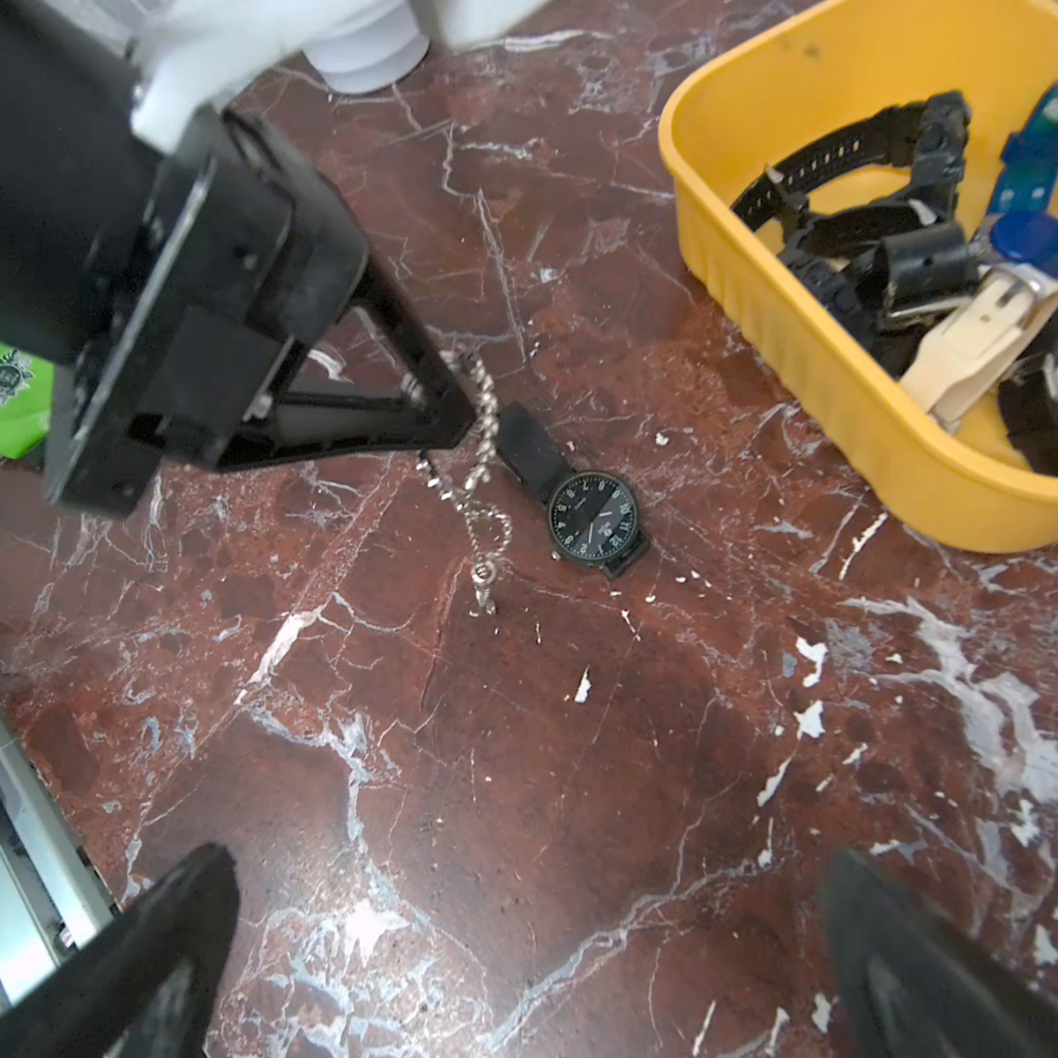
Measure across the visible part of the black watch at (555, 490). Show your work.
Real size ≈ 7.7 cm
Opposite edges: (496, 447), (642, 554)
Apparent size = √((642 − 496)² + (554 − 447)²) = 181 px
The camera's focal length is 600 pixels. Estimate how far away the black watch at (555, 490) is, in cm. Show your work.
Depth = focal length × real size / apparent size = 600 × 7.7 / 181 = 25.5 cm
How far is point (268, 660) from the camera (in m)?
0.28
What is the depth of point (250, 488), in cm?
32.1
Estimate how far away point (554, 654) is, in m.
0.25
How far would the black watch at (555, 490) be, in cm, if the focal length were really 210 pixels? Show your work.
Depth = focal length × real size / apparent size = 210 × 7.7 / 181 = 8.9 cm
